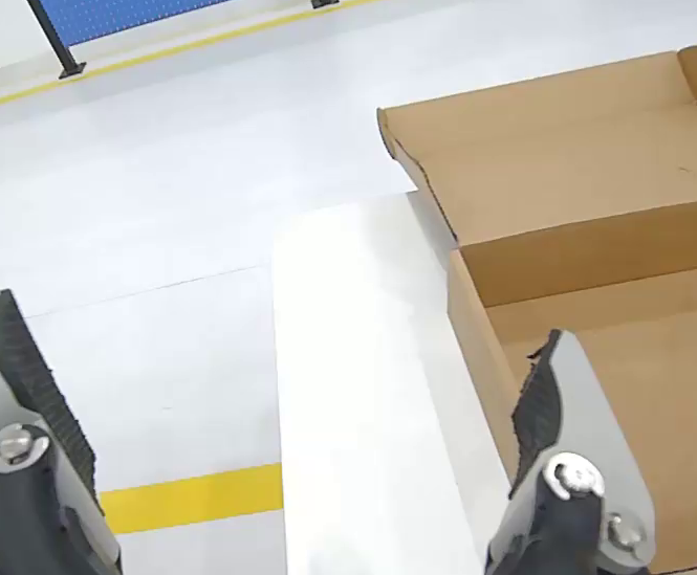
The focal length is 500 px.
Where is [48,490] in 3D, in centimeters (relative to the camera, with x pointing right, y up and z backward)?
(-5.0, -3.4, -7.7)

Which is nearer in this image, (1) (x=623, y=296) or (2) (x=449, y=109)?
(1) (x=623, y=296)

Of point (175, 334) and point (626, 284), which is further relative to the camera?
point (175, 334)

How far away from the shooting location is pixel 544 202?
1.279ft

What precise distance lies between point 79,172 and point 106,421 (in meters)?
1.269

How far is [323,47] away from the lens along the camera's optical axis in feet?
7.903

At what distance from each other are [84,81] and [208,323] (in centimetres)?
206.7

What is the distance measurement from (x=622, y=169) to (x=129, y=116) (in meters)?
2.308

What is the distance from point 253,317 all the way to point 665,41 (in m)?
1.857

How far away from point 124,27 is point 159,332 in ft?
7.336

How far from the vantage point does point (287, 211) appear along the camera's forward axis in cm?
163.2

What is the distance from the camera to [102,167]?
1980 millimetres

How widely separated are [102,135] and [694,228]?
232.7cm

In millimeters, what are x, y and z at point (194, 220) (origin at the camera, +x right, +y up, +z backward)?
(-520, 228, -1664)

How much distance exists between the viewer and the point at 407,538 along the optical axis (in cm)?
29.0

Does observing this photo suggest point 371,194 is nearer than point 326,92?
Yes

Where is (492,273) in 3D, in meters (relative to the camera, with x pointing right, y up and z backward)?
(0.101, 0.009, -0.369)

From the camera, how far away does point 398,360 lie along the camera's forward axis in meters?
0.382

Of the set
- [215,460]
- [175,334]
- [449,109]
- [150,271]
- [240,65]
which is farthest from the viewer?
[240,65]

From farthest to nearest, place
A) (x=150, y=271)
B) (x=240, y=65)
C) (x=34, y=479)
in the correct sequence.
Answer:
(x=240, y=65)
(x=150, y=271)
(x=34, y=479)

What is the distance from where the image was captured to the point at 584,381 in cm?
11.2

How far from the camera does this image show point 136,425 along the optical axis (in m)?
1.152

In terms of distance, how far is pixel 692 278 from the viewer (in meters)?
0.397
